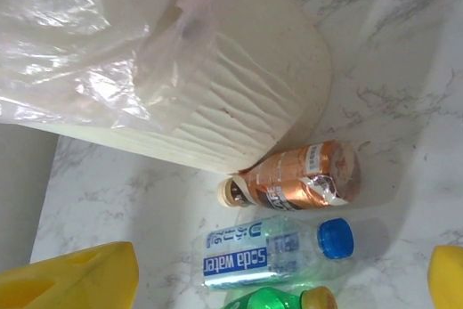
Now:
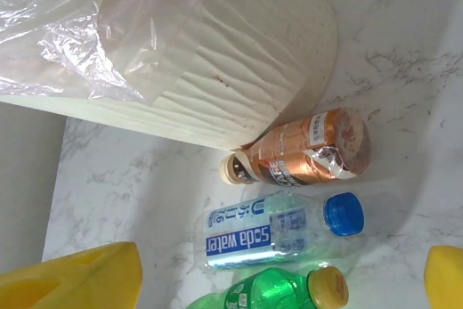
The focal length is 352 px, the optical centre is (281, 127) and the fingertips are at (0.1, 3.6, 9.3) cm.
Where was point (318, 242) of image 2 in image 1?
[310, 264]
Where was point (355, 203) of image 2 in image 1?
[346, 228]
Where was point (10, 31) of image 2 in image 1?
[57, 71]
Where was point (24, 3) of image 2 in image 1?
[74, 49]
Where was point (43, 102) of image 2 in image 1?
[64, 128]
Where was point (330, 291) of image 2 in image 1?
out of view
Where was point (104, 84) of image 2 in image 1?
[129, 116]
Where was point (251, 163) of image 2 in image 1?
[249, 187]
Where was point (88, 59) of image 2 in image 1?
[119, 95]
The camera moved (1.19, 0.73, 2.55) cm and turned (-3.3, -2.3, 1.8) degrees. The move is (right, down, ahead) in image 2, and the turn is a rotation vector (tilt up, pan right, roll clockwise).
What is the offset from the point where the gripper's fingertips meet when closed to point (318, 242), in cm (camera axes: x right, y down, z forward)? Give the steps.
Same point in image 1: (310, 264)
Lens distortion: small
With the camera's turn undone = (310, 264) rotated by (3.3, 2.3, -1.8) degrees = (327, 241)
Disparity in x = 327 − 318 = 9 px, too small to triangulate
Estimated depth ≈ 28.1 cm
Right of the camera = (x − centre x) × depth / focal length = (318 − 281) × 28.1 / 352 = 3.0 cm
Down from the camera = (y − centre y) × depth / focal length = (242 − 127) × 28.1 / 352 = 9.2 cm
Offset = (right, down, depth) − fingertips = (3.0, 9.2, 28.1) − (0.1, 3.6, 9.3) = (2.9, 5.6, 18.8) cm
Between the fingers? no
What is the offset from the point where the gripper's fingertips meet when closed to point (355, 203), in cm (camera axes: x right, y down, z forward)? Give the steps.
Same point in image 1: (346, 228)
Lens distortion: small
With the camera's turn undone = (346, 228) rotated by (3.3, 2.3, -1.8) degrees = (362, 205)
Disparity in x = 362 − 355 = 7 px, too small to triangulate
Estimated depth ≈ 27.7 cm
Right of the camera = (x − centre x) × depth / focal length = (355 − 281) × 27.7 / 352 = 5.8 cm
Down from the camera = (y − centre y) × depth / focal length = (203 − 127) × 27.7 / 352 = 6.0 cm
Offset = (right, down, depth) − fingertips = (5.8, 6.0, 27.7) − (0.1, 3.6, 9.3) = (5.7, 2.4, 18.4) cm
Between the fingers? no
